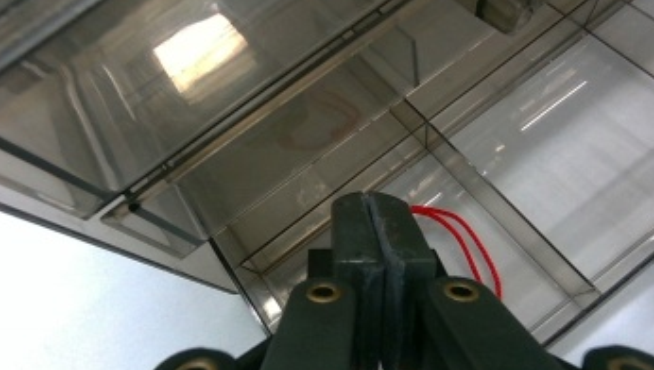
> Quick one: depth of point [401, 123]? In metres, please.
About 0.136 metres from the camera.
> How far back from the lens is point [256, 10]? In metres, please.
It's about 0.068 metres away.
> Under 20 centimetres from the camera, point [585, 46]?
yes
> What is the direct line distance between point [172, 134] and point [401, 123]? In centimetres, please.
Best guess: 8.0 centimetres.
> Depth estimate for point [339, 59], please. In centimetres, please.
Roughly 8.7 centimetres from the viewpoint.
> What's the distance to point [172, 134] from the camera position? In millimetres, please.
Maybe 77 millimetres.
